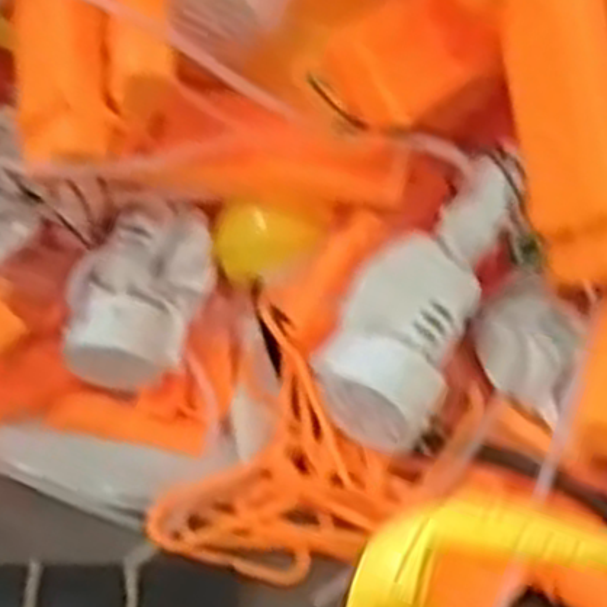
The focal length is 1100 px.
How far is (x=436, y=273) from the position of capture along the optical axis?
1.211 ft

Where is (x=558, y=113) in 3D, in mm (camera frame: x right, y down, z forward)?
(80, -59, 354)

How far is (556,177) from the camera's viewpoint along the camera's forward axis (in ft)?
1.166

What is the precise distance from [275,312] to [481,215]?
7.6cm

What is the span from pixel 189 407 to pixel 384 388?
0.081 meters

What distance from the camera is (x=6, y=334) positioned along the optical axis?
0.361 meters

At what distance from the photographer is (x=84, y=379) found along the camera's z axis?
38.8 centimetres

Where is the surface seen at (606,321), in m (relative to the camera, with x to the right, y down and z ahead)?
(0.100, 0.006, 0.363)

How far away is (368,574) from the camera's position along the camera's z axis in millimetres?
203

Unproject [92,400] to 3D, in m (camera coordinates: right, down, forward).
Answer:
(-0.076, 0.035, 0.395)

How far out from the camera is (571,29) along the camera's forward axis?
34.9cm

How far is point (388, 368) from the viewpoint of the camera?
348 mm

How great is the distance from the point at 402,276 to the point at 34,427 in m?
0.145

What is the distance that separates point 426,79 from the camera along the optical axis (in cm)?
37.2

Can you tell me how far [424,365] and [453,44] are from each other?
0.108m

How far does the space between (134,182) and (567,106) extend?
0.143m

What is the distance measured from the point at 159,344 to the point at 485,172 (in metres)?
0.125

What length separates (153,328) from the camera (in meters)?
0.382
